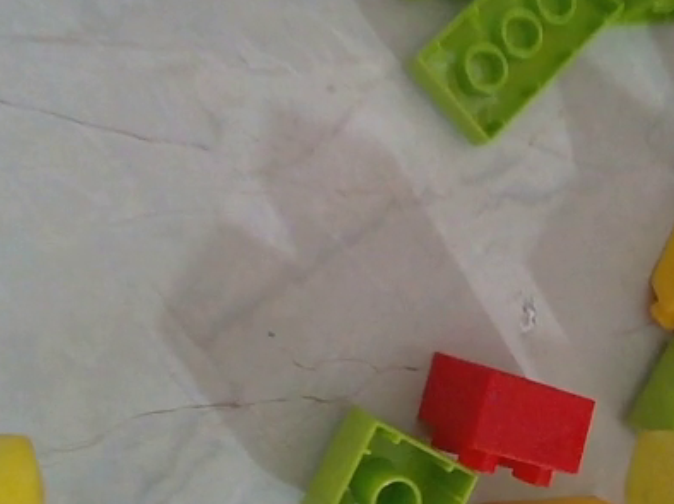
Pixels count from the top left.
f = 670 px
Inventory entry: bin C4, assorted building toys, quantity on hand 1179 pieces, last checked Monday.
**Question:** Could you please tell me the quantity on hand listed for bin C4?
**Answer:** The quantity on hand for bin C4 is 1179 pieces.

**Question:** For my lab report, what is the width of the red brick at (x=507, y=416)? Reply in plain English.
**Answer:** The true width of the red brick at (x=507, y=416) is 24 mm.

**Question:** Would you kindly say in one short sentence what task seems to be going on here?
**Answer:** It looks like scattered toy bricks are being picked up or sorted.

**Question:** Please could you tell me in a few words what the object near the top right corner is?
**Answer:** A lime green toy brick

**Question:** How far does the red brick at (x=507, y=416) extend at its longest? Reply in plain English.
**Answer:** In the real world, the longest dimension of the red brick at (x=507, y=416) is about 43 mm.

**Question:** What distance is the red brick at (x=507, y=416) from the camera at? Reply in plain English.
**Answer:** The camera's distance to the red brick at (x=507, y=416) comes out to 162 mm.

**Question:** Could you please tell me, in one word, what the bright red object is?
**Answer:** Brick

